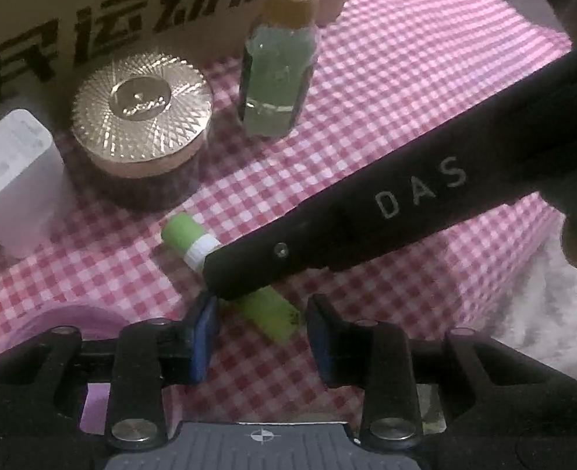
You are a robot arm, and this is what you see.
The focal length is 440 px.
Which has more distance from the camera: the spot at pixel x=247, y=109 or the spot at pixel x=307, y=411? the spot at pixel x=247, y=109
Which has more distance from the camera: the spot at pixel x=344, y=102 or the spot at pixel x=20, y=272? the spot at pixel x=344, y=102
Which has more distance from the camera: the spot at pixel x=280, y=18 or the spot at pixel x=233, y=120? the spot at pixel x=233, y=120
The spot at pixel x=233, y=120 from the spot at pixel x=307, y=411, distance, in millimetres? ~141 millimeters
